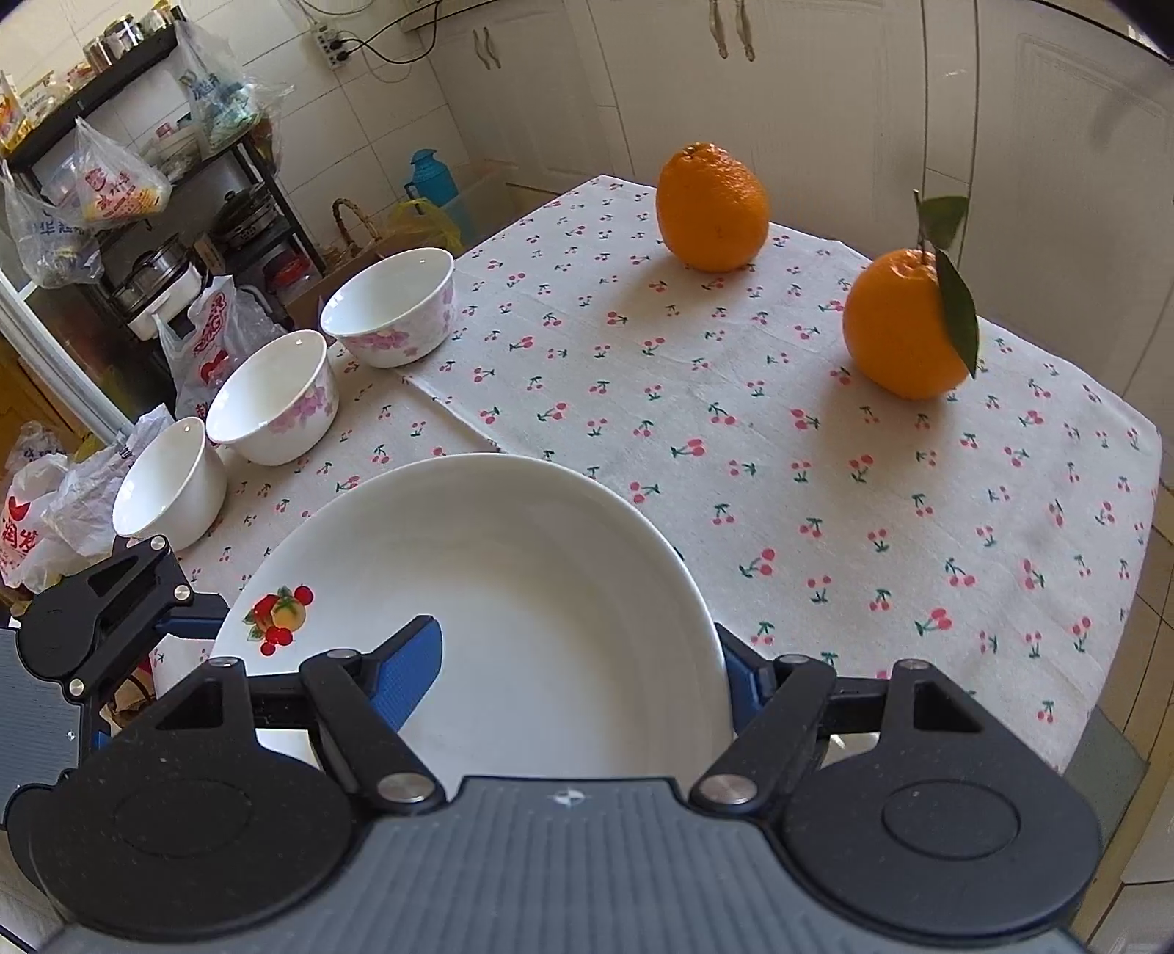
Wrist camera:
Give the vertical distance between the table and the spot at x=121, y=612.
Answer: 4.6 inches.
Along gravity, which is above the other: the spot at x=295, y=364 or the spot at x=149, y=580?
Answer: The spot at x=149, y=580.
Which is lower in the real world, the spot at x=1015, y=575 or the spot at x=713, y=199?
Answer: The spot at x=1015, y=575.
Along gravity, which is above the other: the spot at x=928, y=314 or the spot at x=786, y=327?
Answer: The spot at x=928, y=314.
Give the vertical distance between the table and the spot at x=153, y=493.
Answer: 1.2 inches.
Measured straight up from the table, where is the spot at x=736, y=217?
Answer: 2.0 inches.
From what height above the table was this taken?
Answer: 8.9 inches.
